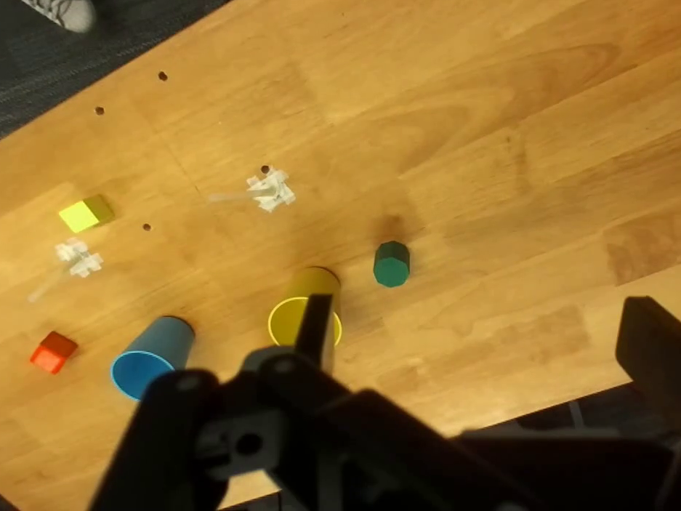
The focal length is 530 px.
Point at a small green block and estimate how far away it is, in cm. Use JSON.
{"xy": [393, 262], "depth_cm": 56.5}
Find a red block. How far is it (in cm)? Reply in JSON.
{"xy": [57, 348], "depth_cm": 67.2}
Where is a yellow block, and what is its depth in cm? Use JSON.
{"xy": [86, 214], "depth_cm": 56.9}
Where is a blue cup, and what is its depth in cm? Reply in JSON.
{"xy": [167, 353], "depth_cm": 60.0}
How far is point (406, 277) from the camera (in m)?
0.57
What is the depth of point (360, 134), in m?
0.54
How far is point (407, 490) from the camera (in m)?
0.08
